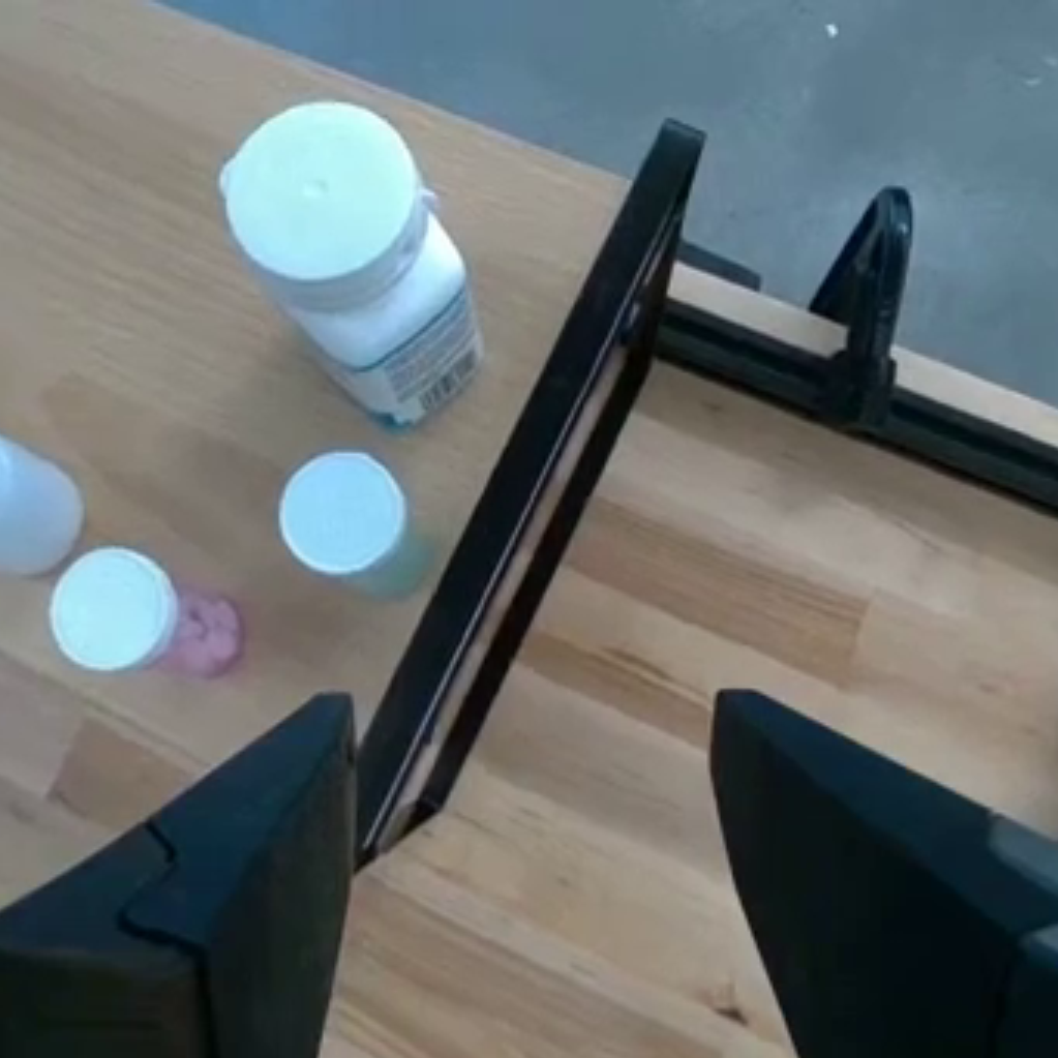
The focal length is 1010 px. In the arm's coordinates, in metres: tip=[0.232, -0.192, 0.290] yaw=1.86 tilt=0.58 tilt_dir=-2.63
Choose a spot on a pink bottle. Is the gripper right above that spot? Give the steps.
Pink bottle: at (134, 622)
Spot straight below the gripper: (590, 759)
Error right in the image ≈ -0.093 m
Error up in the image ≈ 0.025 m
Image right, in the arm's axes = (cos(yaw), sin(yaw)) = (cos(1.86), sin(1.86)) = (-0.285, 0.958)
Image up, in the arm's axes = (-sin(yaw), cos(yaw)) = (-0.958, -0.285)
Move = error right × image right + error up × image up = -0.093 × (-0.285, 0.958) + 0.025 × (-0.958, -0.285) = (0.003, -0.096) m
Goal = tip + move = (0.232, -0.192) + (0.003, -0.096) = (0.235, -0.288) m
Distance to move = √(0.003² + (-0.096)²) = 0.096 m
Lined up (within 0.02 m)? 0.096 ≥ 0.02, so no
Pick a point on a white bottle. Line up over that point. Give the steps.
White bottle: at (333, 221)
Spot straight below the gripper: (590, 759)
Error right in the image ≈ -0.045 m
Error up in the image ≈ 0.102 m
Image right, in the arm's axes = (cos(yaw), sin(yaw)) = (cos(1.86), sin(1.86)) = (-0.285, 0.958)
Image up, in the arm's axes = (-sin(yaw), cos(yaw)) = (-0.958, -0.285)
Move = error right × image right + error up × image up = -0.045 × (-0.285, 0.958) + 0.102 × (-0.958, -0.285) = (-0.085, -0.072) m
Goal = tip + move = (0.232, -0.192) + (-0.085, -0.072) = (0.147, -0.264) m
Distance to move = √((-0.085)² + (-0.072)²) = 0.111 m
Lined up before the move (within 0.02 m)? 0.111 ≥ 0.02, so no
